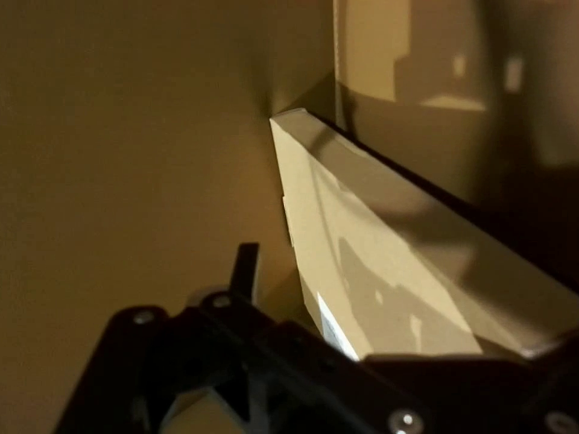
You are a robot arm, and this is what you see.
Measured in 3D, the distance from the surface at (x=322, y=46) to the surface at (x=411, y=378) is 9.5 inches.
From the viewpoint of this photo, the surface at (x=411, y=378) is 3.5 inches away.
The surface at (x=540, y=75) appears at a camera distance of 7.0 inches.
As for the surface at (x=278, y=99) and the surface at (x=474, y=144), the farther away is the surface at (x=278, y=99).
The Euclidean distance from the surface at (x=540, y=75) to the surface at (x=56, y=154) measures 8.6 inches.
Measured from the camera, the surface at (x=322, y=46) is 11.2 inches away.
In camera coordinates, the surface at (x=56, y=154) has a depth of 8.4 inches.
